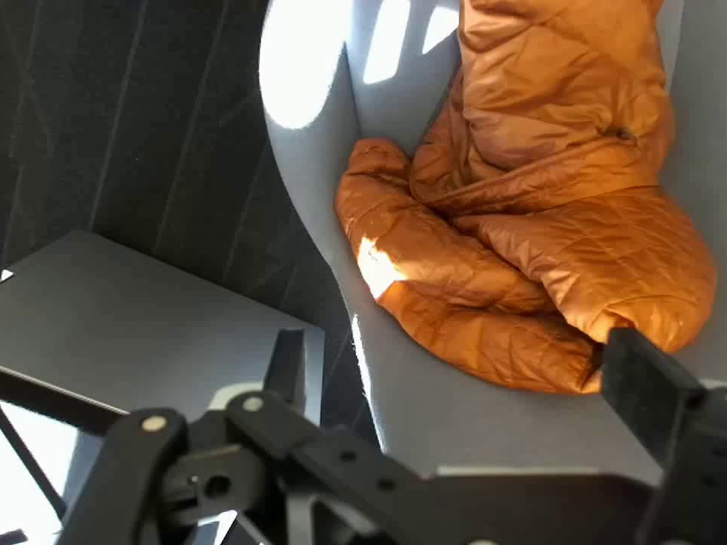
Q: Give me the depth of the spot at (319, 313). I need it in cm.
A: I'd say 131.0 centimetres.
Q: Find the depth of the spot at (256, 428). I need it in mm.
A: Looks like 108 millimetres.
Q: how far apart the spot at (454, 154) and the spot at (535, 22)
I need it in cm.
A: Estimated: 18.6 centimetres.
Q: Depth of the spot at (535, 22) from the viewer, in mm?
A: 671 millimetres, roughly.
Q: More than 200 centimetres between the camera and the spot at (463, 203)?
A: No.
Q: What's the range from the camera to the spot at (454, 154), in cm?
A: It's 76.9 centimetres away.
